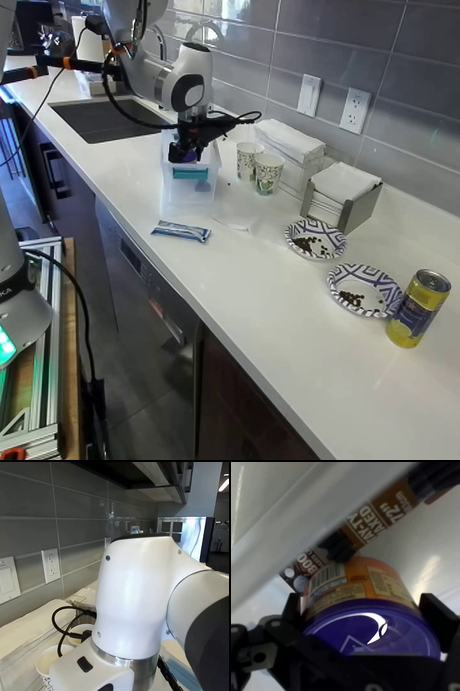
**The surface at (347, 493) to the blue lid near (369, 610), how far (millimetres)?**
95

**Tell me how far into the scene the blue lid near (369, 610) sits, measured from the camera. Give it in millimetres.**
123

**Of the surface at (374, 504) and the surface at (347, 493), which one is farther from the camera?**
surface at (347, 493)

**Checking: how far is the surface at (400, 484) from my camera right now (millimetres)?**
146

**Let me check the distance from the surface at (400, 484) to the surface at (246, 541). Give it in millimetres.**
128

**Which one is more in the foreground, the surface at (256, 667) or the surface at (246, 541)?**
surface at (256, 667)

